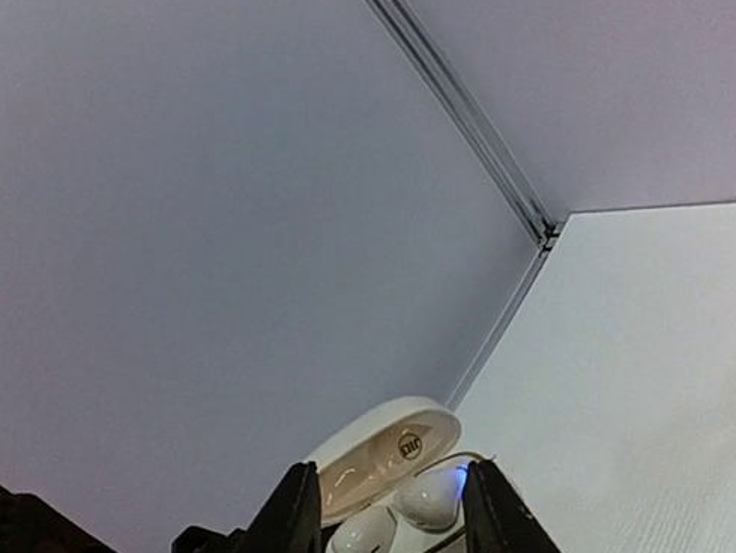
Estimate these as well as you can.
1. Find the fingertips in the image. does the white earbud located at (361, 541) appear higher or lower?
Lower
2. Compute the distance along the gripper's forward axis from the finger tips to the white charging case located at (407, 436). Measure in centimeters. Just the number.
2.2
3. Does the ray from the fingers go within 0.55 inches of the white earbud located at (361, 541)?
No
